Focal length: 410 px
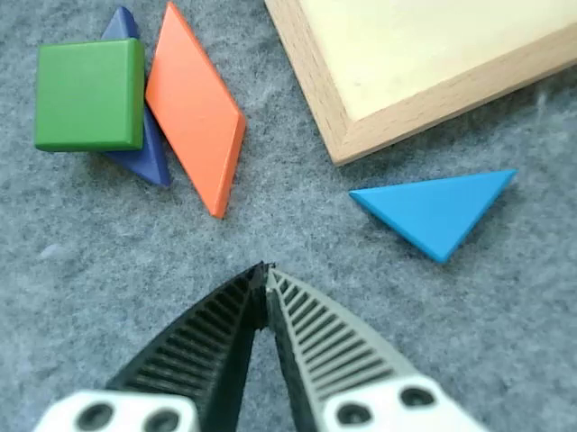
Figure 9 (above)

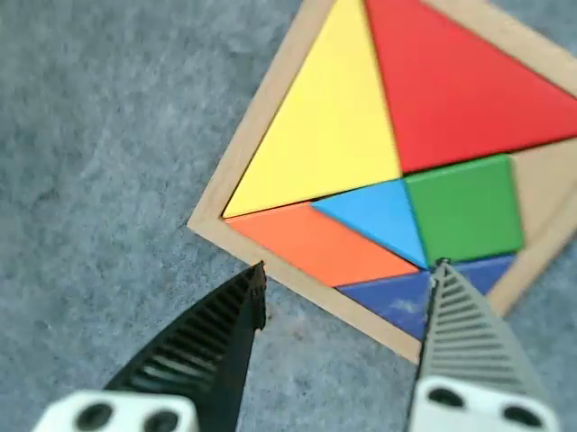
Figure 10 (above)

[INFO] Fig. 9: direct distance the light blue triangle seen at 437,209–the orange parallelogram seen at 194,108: 8 cm.
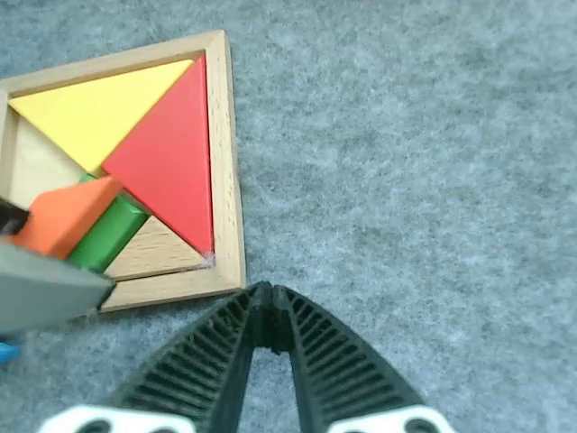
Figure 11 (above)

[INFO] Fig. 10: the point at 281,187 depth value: 15 cm.
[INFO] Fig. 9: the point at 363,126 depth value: 12 cm.
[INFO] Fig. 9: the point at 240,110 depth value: 13 cm.
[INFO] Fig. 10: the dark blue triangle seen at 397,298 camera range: 15 cm.
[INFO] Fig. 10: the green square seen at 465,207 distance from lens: 14 cm.
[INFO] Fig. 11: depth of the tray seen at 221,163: 16 cm.
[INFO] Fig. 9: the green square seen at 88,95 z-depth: 13 cm.
